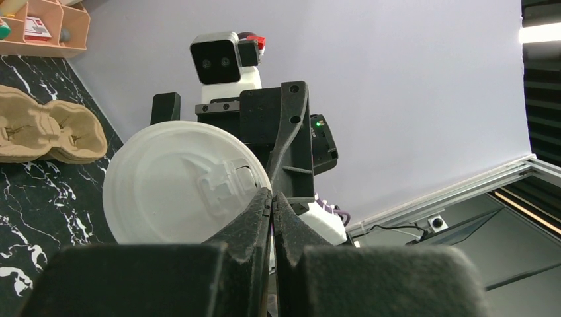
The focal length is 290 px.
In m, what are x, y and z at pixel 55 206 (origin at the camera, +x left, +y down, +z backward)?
(0.358, 0.074, -0.460)

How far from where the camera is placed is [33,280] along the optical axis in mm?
384

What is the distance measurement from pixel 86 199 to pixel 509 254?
400.5 cm

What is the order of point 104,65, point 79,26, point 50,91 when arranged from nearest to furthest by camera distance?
point 50,91 → point 79,26 → point 104,65

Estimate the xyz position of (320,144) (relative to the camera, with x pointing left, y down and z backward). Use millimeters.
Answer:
(-49, -18, -314)

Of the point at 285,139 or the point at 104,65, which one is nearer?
the point at 285,139

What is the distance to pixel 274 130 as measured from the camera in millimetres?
245

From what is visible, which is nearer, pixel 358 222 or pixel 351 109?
pixel 351 109

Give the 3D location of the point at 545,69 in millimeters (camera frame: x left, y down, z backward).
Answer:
(-2260, -772, -2366)

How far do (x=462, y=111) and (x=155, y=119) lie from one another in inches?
29.59

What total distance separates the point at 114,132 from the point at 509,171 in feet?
3.36

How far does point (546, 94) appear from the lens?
2.44 meters

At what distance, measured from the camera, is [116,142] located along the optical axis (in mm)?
681

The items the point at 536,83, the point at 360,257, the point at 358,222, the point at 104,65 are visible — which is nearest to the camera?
the point at 360,257

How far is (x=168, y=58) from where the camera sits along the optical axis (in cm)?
66.9

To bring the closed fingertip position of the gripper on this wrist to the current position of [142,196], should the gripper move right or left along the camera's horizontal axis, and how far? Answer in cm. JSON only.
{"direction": "left", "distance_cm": 6.6}

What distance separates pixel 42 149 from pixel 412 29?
0.75 metres

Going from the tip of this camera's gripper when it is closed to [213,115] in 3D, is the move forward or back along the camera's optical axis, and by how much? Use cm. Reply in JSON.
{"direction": "forward", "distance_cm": 11.9}

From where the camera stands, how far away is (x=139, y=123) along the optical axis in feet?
2.37

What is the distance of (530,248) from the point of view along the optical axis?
120.84 inches

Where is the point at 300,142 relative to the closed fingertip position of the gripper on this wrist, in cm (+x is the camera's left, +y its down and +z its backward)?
(-2.3, -3.2, -8.0)

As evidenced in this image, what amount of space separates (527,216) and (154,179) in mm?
3968

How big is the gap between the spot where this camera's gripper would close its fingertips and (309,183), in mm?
82

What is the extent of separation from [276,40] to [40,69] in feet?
1.58

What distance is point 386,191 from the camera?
31.35 inches

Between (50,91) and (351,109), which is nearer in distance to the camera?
(50,91)

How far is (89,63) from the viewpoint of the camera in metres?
0.67
